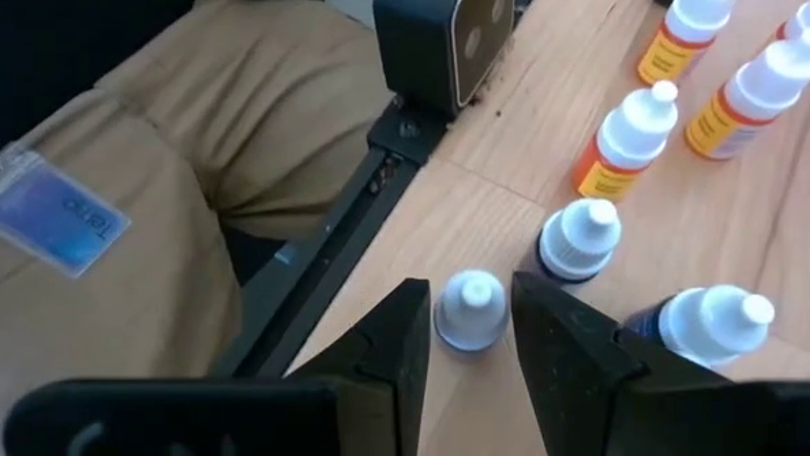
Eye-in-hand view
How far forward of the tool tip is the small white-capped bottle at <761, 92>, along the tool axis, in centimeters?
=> 3
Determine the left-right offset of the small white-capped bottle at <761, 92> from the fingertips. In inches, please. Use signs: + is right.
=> 3
